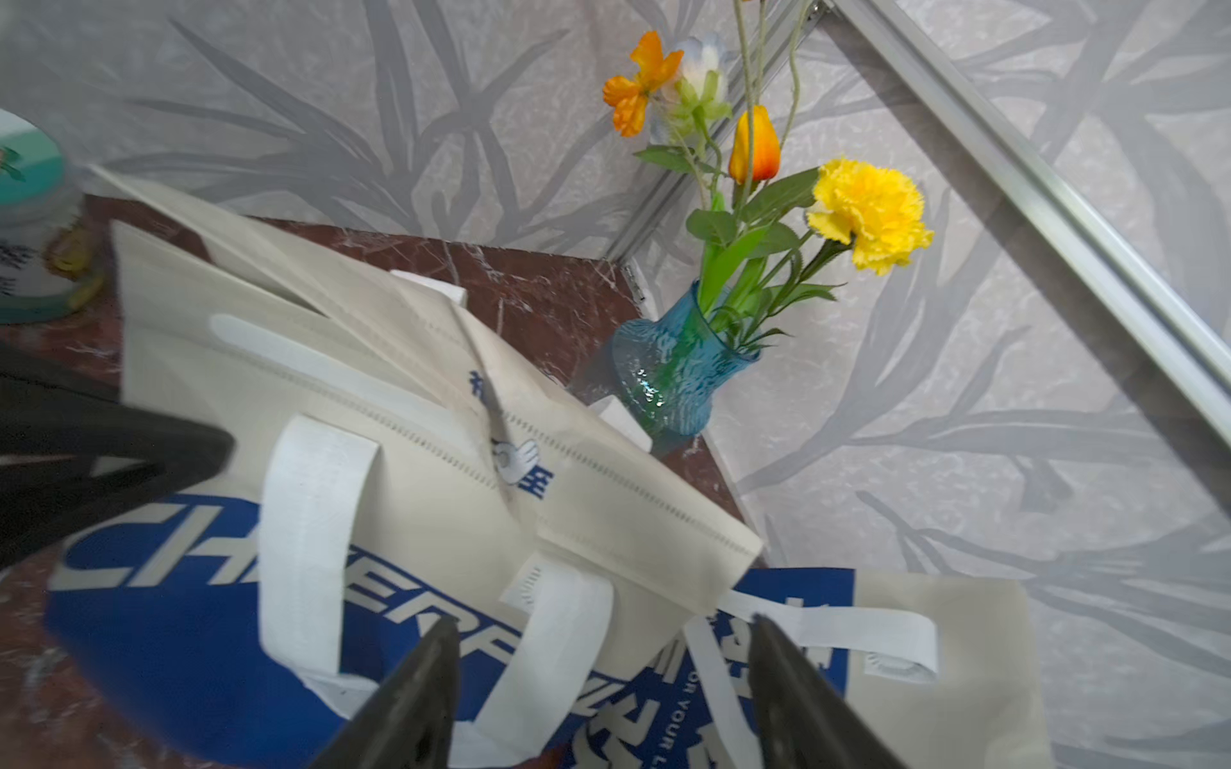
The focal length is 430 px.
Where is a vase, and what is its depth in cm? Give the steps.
Pixel: (664, 361)
Edge pixels: (620, 325), (711, 405)
Apparent size = √((711 - 620)² + (405 - 325)²) = 121 px
Real size ≈ 10.9 cm
Distance = focal length × real size / apparent size = 430 × 10.9 / 121 = 38.7 cm
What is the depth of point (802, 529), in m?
0.54
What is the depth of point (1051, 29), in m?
0.35
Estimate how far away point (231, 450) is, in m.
0.14
